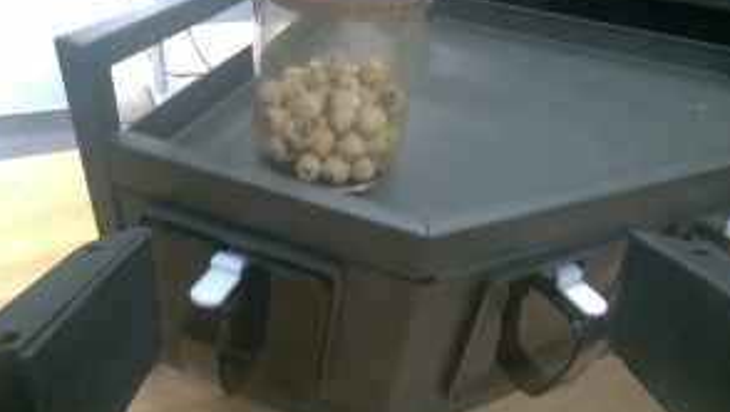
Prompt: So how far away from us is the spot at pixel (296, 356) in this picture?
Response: 21.1 cm.

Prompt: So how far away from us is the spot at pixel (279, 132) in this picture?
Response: 20.4 cm.

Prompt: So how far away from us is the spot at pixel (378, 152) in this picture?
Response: 21.2 cm.

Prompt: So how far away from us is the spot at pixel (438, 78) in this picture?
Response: 32.8 cm.

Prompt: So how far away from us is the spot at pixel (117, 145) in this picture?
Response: 19.0 cm.

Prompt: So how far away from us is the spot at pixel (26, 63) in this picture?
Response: 156.1 cm.

